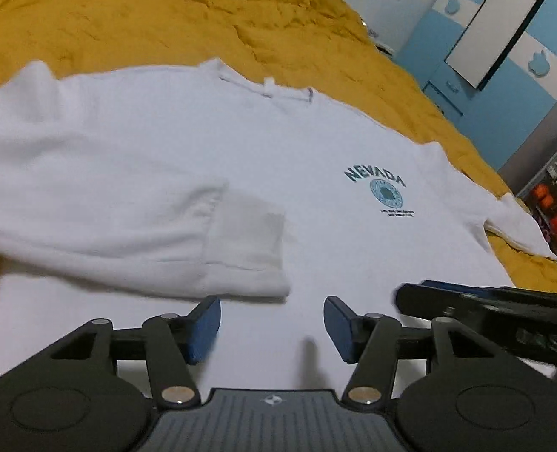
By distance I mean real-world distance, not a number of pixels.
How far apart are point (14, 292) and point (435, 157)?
22.54 inches

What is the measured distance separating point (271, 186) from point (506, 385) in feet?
0.854

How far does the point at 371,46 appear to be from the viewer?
1284 millimetres

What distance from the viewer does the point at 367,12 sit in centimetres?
177.2

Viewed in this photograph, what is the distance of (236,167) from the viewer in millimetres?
295

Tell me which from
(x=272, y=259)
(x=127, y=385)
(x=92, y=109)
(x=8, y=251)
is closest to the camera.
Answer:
(x=127, y=385)

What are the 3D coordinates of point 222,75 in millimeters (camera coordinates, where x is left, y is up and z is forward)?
(78, 211, 409)

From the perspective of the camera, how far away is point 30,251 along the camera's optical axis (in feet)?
0.501

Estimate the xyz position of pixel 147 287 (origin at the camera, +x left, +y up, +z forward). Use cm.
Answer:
(7.9, -3.7, 17.8)

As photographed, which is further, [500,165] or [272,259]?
[500,165]

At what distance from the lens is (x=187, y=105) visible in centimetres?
33.2

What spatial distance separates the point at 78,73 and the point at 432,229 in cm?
47.2

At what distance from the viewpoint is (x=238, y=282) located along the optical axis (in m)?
0.202

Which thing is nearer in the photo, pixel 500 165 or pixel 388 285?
pixel 388 285

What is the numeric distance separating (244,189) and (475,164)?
25.05 inches

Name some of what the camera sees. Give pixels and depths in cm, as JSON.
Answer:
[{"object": "mustard-yellow bedspread", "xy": [121, 7], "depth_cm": 51.1}, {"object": "cuff", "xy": [247, 236], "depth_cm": 23.5}, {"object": "white long-sleeved sweatshirt", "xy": [194, 146], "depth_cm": 29.1}]

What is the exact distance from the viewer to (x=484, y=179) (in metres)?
0.604

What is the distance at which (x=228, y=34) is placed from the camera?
57.1cm
